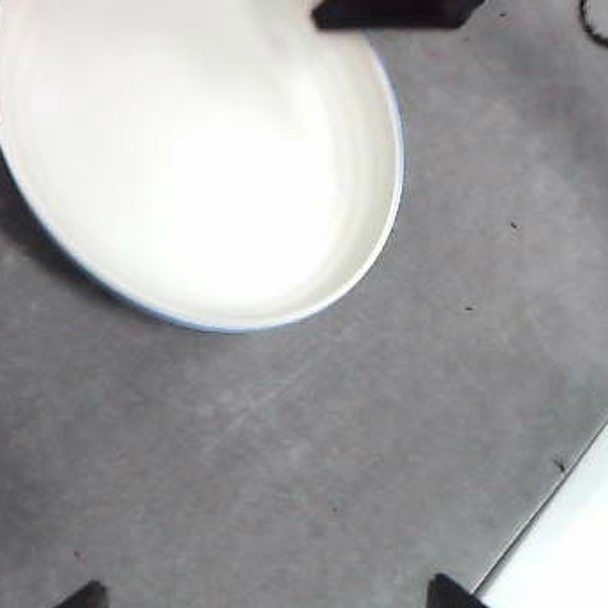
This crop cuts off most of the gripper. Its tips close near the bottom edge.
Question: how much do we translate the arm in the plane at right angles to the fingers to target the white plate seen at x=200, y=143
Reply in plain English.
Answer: It needs 1.6 inches left and 2.1 inches up.

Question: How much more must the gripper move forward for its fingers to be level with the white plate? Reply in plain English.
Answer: 14.0 inches from the fingertips.

